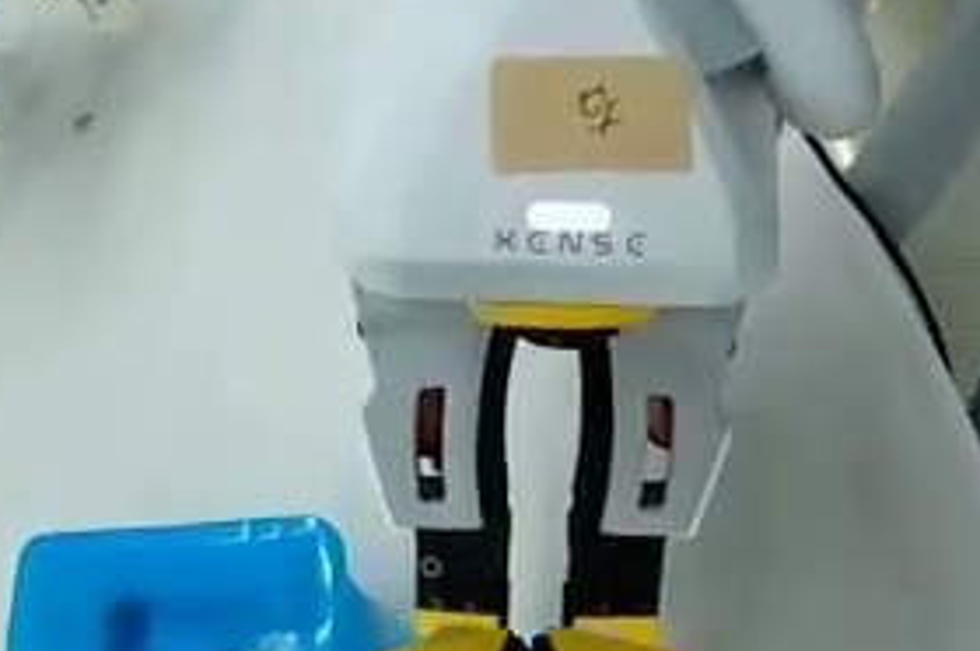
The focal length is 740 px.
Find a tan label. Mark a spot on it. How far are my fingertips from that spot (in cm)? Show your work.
Where the fingertips would meet: at (545, 645), depth ≈ 11.6 cm
Tan label: at (565, 110), depth ≈ 9.0 cm
Forward = object depth − fingertip depth = 9.0 − 11.6 = -2.6 cm
Right of the fingertips ≈ 0.2 cm
Down from the fingertips ≈ -8.2 cm
Distance = √(forward² + right² + down²) = √((-2.6)² + 0.2² + (-8.2)²) = 8.6 cm
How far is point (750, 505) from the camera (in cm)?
25.0
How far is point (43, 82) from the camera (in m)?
0.543
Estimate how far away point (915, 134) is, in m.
0.319
